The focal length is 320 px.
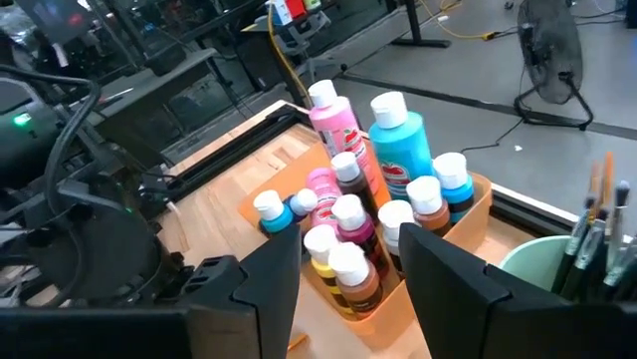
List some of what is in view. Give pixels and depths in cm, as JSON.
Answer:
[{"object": "paint bottles", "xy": [363, 215], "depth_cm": 29.5}, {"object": "green cup", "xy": [542, 264], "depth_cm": 19.7}]

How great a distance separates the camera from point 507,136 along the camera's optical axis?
165.1 cm

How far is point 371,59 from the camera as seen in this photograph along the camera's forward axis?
3.19 m

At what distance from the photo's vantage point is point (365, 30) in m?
3.89

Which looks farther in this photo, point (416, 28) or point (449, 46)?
point (416, 28)

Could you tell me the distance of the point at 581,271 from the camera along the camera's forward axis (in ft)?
0.60

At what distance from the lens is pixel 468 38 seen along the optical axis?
271.7 centimetres

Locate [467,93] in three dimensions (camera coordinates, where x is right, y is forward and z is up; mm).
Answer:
(926, 2088, 555)

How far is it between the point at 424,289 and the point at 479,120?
1.98 m

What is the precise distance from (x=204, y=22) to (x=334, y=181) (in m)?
3.51

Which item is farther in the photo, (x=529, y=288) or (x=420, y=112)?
(x=420, y=112)

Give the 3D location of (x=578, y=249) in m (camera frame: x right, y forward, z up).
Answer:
(0.146, 0.183, -0.041)

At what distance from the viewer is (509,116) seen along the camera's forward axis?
176.1 cm

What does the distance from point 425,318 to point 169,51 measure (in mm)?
1143

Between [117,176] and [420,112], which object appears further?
[420,112]

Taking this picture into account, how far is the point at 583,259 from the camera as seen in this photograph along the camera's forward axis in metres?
0.18

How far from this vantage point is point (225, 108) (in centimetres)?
360.8

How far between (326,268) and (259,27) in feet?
7.79
